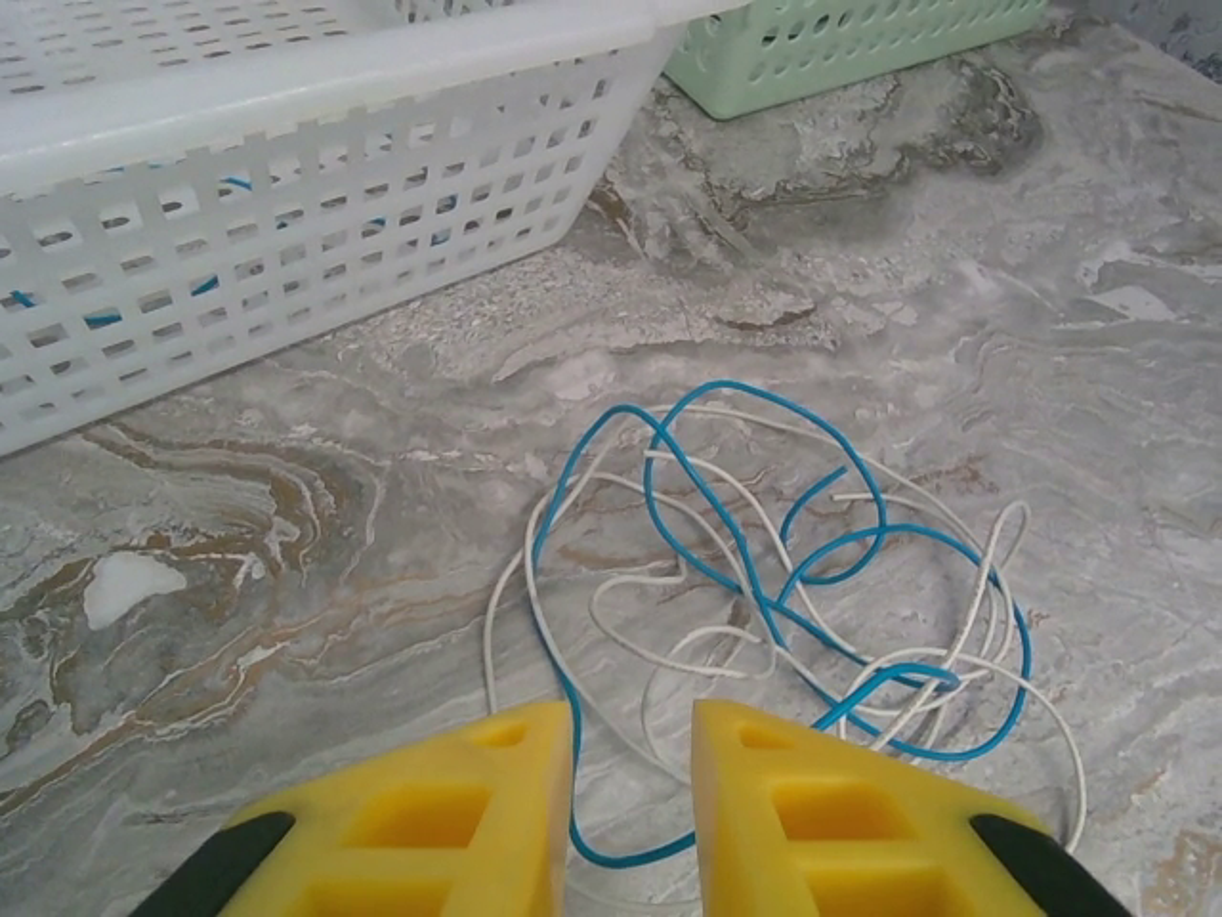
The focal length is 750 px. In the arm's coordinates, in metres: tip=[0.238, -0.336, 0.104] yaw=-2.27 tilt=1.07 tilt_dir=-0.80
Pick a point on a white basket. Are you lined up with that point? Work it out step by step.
White basket: at (239, 176)
Going straight down, the gripper lands at: (561, 847)
Error right in the image ~ -0.078 m
Error up in the image ~ 0.107 m
Image right, in the arm's axes = (cos(yaw), sin(yaw)) = (cos(-2.27), sin(-2.27)) = (-0.644, -0.765)
Image up, in the arm's axes = (-sin(yaw), cos(yaw)) = (0.765, -0.644)
Move = error right * image right + error up * image up = -0.078 * (-0.644, -0.765) + 0.107 * (0.765, -0.644) = (0.132, -0.009) m
New position = tip + move = (0.238, -0.336) + (0.132, -0.009) = (0.370, -0.345) m
Distance to move = sqrt(0.132**2 + (-0.009)**2) = 0.132 m
Lined up (within 0.02 m)? 0.132 >= 0.02, so no
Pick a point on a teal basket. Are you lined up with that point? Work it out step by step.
Teal basket: at (760, 56)
Going straight down, the gripper lands at: (561, 847)
Error right in the image ~ 0.061 m
Error up in the image ~ 0.276 m
Image right, in the arm's axes = (cos(yaw), sin(yaw)) = (cos(-2.27), sin(-2.27)) = (-0.644, -0.765)
Image up, in the arm's axes = (-sin(yaw), cos(yaw)) = (0.765, -0.644)
Move = error right * image right + error up * image up = 0.061 * (-0.644, -0.765) + 0.276 * (0.765, -0.644) = (0.172, -0.224) m
New position = tip + move = (0.238, -0.336) + (0.172, -0.224) = (0.410, -0.560) m
Distance to move = sqrt(0.172**2 + (-0.224)**2) = 0.282 m
Lined up (within 0.02 m)? 0.282 >= 0.02, so no
